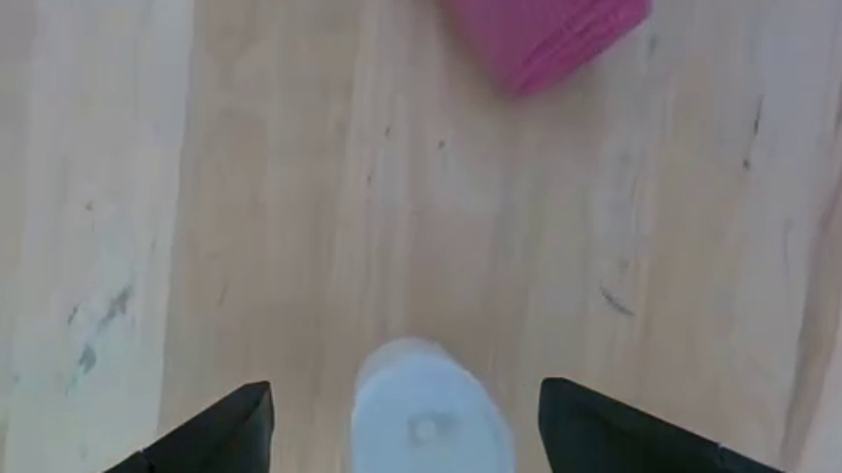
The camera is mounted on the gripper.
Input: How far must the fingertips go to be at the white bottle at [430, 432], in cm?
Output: 0.8 centimeters
